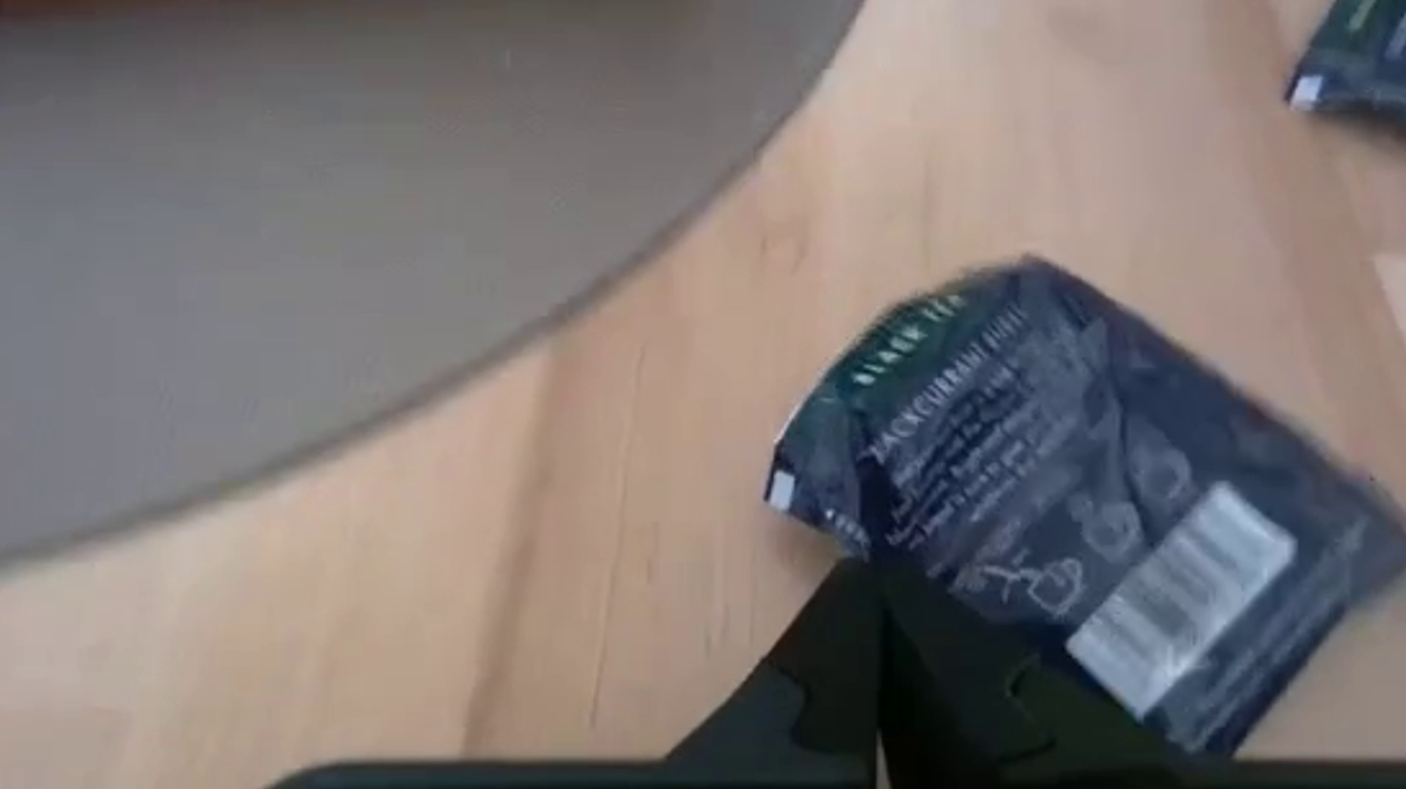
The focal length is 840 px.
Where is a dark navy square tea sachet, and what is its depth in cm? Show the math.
Location: (1019, 451)
Opposite edges: (851, 348), (1328, 631)
Size in the image = √((1328 - 851)² + (631 - 348)²) = 555 px
Real size ≈ 7.0 cm
Distance = focal length · real size / size in the image = 840 · 7.0 / 555 = 10.6 cm
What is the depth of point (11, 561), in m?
0.12
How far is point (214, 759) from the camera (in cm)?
10.8
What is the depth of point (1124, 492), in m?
0.11
